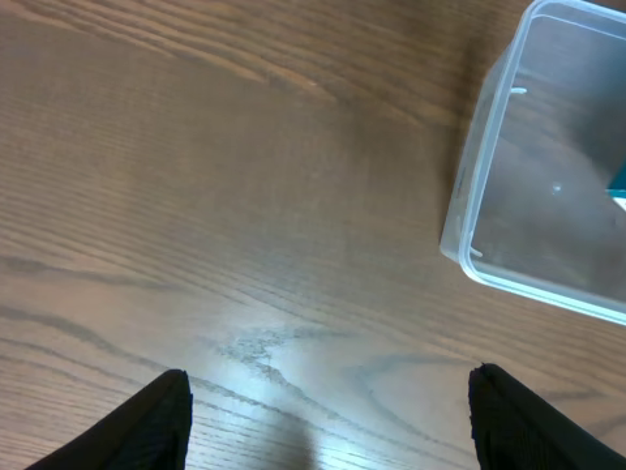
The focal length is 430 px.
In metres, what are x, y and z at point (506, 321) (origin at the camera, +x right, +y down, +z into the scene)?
(0.164, 0.073, 0.345)

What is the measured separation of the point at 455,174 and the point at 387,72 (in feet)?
0.333

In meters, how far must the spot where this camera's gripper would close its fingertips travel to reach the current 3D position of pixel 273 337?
0.265

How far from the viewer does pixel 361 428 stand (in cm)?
35.0

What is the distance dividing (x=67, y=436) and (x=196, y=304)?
15.0cm

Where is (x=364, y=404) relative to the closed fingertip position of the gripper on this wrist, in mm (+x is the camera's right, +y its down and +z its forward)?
(36, 107, 255)

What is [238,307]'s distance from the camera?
1.157 feet

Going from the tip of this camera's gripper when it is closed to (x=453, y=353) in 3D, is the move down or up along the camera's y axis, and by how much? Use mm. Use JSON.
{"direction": "down", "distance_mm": 65}

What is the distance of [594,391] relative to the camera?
0.342 metres

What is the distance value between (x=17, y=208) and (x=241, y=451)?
0.879 feet

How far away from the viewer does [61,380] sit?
14.09 inches

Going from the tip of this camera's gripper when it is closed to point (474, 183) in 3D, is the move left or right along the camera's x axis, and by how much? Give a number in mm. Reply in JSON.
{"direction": "right", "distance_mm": 94}

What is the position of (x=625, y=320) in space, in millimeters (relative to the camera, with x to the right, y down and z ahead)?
(211, 58, 268)

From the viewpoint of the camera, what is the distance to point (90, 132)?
0.356 meters

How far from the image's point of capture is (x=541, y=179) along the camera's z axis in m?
0.342

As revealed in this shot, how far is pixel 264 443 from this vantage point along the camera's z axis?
0.353 m

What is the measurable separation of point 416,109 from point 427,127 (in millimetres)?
17

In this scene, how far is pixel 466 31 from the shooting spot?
344 millimetres

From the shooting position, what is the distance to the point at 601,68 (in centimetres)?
34.0

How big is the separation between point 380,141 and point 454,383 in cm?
21.1

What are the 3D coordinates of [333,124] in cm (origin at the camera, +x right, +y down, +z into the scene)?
(1.7, -9.1, 34.9)

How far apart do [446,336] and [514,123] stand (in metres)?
0.188
